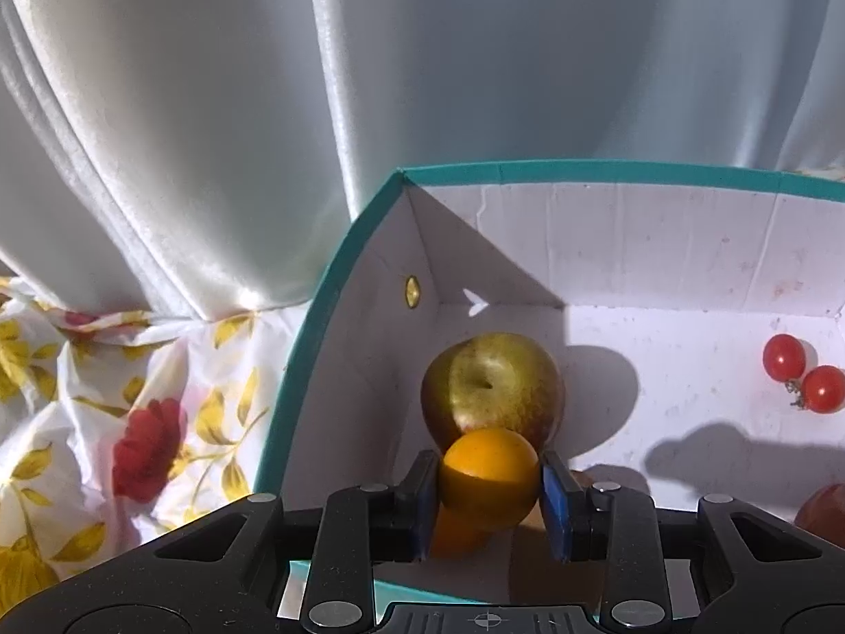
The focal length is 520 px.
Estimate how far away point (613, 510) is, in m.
0.093
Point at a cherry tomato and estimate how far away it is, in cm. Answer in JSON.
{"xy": [783, 354], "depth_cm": 25.8}
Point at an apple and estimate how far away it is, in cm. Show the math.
Location: (497, 379)
Opposite edges: (420, 391), (563, 391)
Span in the image = 563 − 420 = 143 px
True span ≈ 6.7 cm
Distance from the camera = focal length × true span / span in the image = 520 × 6.7 / 143 = 24.4 cm
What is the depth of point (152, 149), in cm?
23.0
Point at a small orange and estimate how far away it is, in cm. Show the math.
Location: (490, 477)
Opposite edges: (472, 525), (508, 430)
Span in the image = √((508 − 472)² + (525 − 430)²) = 102 px
True span ≈ 2.7 cm
Distance from the camera = focal length × true span / span in the image = 520 × 2.7 / 102 = 13.8 cm
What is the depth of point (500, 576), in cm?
22.1
